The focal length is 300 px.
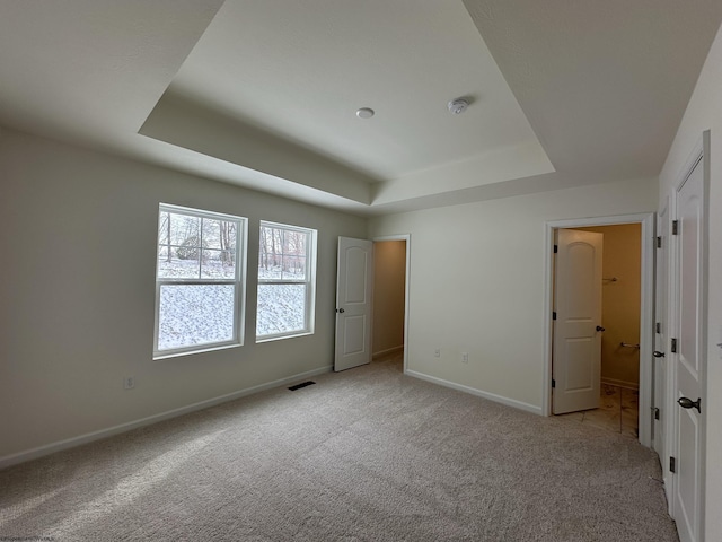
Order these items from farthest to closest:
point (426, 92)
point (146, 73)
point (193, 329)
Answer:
1. point (193, 329)
2. point (426, 92)
3. point (146, 73)

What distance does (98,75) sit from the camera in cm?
157

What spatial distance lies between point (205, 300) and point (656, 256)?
4381 mm

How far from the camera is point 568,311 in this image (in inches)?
130

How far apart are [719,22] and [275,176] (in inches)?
115

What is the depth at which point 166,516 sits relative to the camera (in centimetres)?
175

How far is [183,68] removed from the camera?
75.9 inches

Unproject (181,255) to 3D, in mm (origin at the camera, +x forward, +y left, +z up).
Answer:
(3127, 1865, 158)

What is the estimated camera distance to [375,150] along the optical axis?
3117 millimetres

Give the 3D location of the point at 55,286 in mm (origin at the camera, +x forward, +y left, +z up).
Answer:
(2359, 2386, -119)

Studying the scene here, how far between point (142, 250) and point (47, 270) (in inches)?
25.1

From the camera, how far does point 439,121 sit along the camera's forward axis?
2.50 meters

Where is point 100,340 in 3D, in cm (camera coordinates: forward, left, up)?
(257, 222, -59)

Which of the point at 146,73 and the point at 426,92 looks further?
the point at 426,92

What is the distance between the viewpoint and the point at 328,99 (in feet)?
7.29

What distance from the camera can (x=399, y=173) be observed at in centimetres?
378

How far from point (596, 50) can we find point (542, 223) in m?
2.31

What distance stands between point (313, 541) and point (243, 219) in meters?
3.04

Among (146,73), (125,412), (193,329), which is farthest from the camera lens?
(193,329)

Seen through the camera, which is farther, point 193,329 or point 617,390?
point 617,390

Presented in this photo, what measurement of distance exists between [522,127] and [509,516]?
2808 millimetres

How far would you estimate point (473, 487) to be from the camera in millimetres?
2061

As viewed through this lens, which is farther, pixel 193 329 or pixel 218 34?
pixel 193 329
